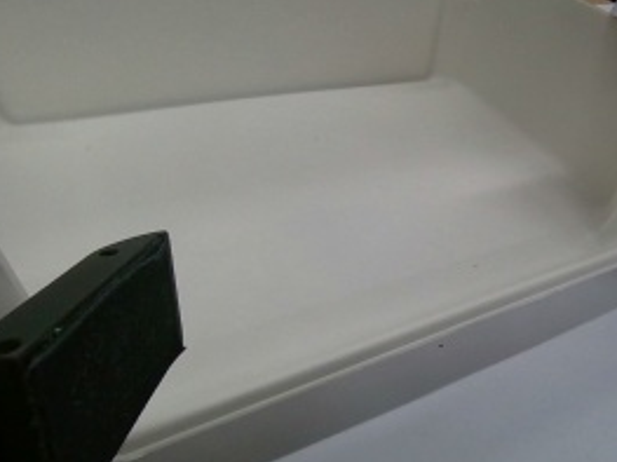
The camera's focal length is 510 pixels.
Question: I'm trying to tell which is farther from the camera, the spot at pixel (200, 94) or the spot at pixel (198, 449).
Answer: spot at pixel (200, 94)

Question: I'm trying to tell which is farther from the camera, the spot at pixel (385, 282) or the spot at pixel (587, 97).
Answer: spot at pixel (587, 97)

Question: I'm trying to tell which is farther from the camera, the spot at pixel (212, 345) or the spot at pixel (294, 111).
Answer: spot at pixel (294, 111)

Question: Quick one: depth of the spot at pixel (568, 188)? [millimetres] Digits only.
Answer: 262

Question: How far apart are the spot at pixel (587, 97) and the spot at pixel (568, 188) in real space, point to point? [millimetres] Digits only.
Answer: 49

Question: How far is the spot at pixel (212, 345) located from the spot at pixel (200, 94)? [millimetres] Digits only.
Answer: 166

